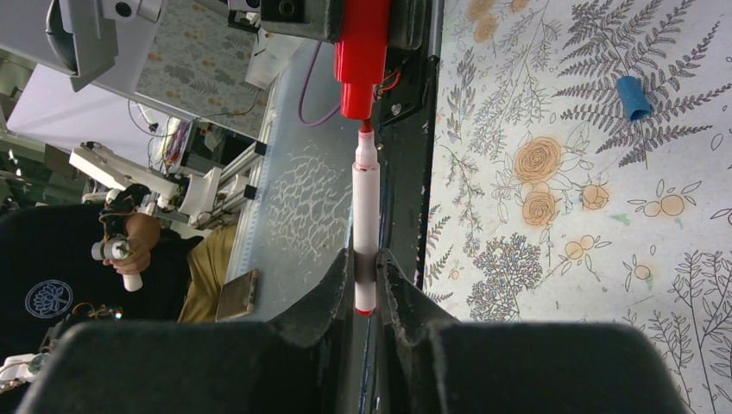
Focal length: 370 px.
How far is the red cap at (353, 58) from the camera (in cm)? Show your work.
Actual span ~ 1.3 cm
Edges: (335, 57), (385, 60)
Span in pixels = sqrt((385 - 335)**2 + (60 - 57)**2) = 50 px
Depth = focal length * actual span / span in pixels = 370 * 1.3 / 50 = 9.6 cm
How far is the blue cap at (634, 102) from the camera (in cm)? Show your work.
Actual span ~ 3.1 cm
Edges: (623, 77), (641, 118)
Span in pixels = sqrt((641 - 623)**2 + (118 - 77)**2) = 45 px
Depth = focal length * actual span / span in pixels = 370 * 3.1 / 45 = 25.5 cm
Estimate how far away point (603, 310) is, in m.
0.230
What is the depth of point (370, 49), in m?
0.094
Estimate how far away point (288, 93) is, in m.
0.832
